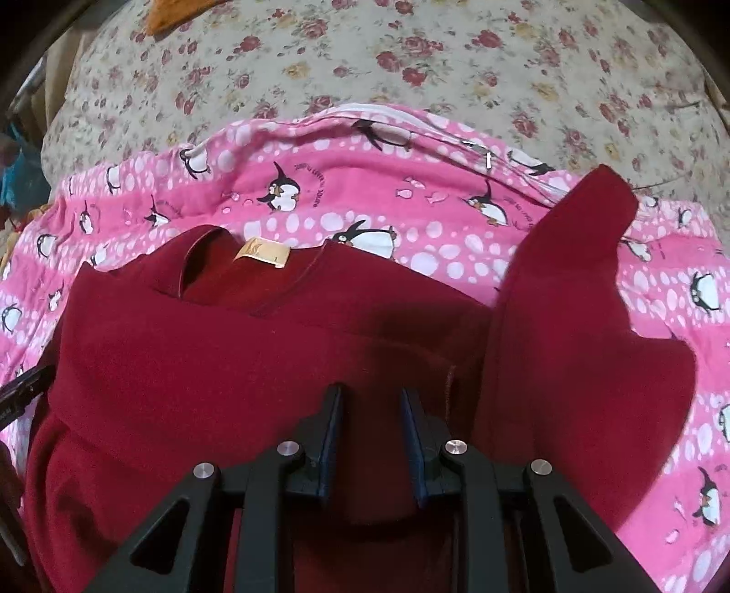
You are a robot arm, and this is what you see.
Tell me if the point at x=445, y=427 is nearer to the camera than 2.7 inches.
No
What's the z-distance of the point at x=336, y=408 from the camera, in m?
0.101 meters
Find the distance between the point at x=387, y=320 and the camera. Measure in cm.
14.1 centimeters
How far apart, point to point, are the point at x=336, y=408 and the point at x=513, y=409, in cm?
7.0 centimeters
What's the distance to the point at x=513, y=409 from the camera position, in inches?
3.9 inches
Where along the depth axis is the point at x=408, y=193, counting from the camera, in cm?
21.5 centimeters
